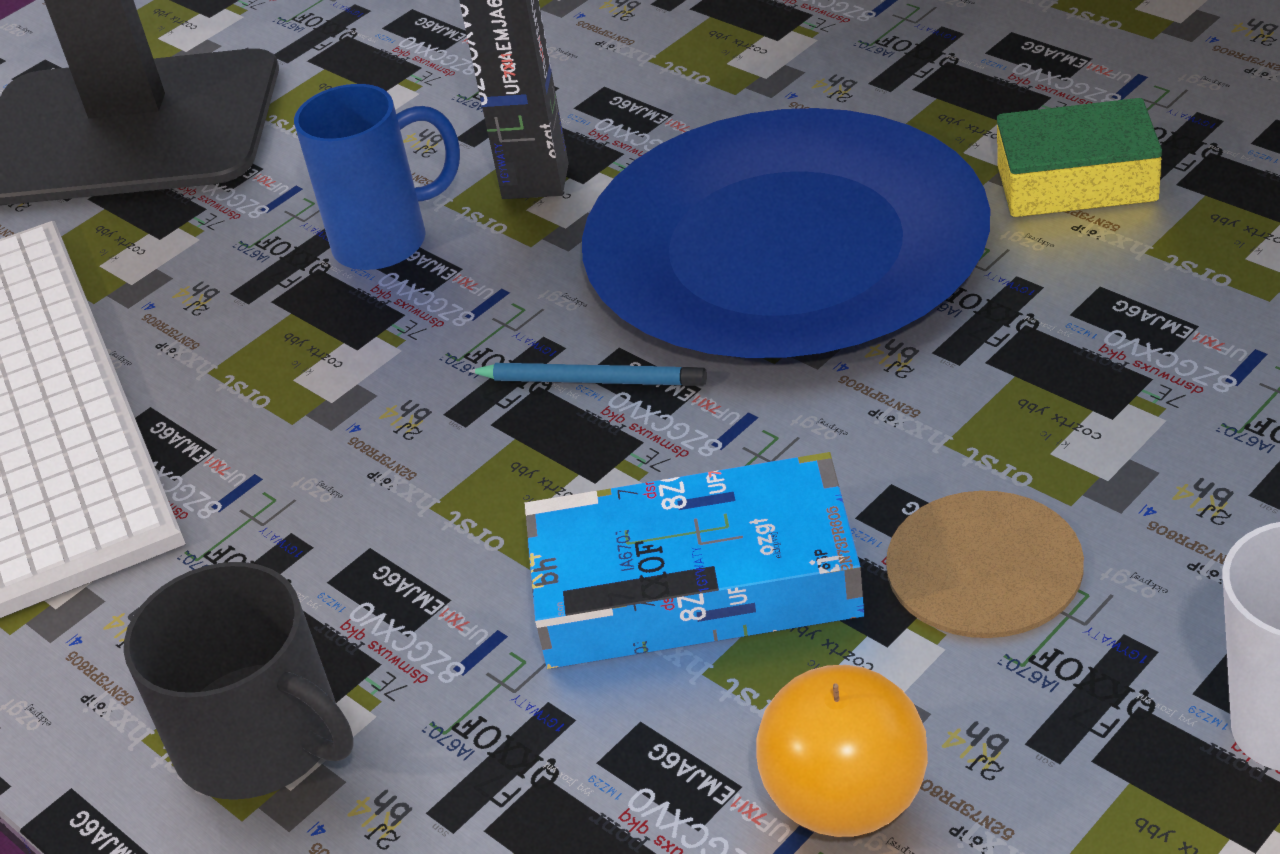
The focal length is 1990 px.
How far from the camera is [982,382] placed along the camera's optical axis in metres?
1.176

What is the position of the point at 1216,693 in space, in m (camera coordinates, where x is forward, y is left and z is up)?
(0.988, -0.286, -0.132)

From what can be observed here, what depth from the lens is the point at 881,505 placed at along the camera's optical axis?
111.2cm

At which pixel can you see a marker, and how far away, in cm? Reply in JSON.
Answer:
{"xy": [594, 373], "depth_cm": 121.2}

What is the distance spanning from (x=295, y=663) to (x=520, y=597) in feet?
0.499

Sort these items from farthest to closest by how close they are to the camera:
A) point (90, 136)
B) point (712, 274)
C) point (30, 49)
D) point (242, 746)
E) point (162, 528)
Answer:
point (30, 49) → point (90, 136) → point (712, 274) → point (162, 528) → point (242, 746)

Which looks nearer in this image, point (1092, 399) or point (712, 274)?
point (1092, 399)

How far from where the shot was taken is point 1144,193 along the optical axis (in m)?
1.275

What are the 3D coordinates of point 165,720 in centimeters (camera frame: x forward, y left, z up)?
(98.6, 23.5, -14.5)

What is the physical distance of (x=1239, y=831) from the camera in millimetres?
927

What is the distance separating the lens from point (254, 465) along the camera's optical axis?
120.5 cm

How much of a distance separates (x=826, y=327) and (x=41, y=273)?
54.0 centimetres

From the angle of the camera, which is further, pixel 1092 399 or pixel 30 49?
pixel 30 49

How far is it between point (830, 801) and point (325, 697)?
0.251m

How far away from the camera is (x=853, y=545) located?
1.038m

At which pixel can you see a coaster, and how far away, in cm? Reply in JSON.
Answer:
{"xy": [985, 564], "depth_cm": 106.5}

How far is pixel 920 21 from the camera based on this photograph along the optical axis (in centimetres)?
147.4

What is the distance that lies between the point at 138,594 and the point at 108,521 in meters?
0.054

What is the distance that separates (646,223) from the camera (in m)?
1.318
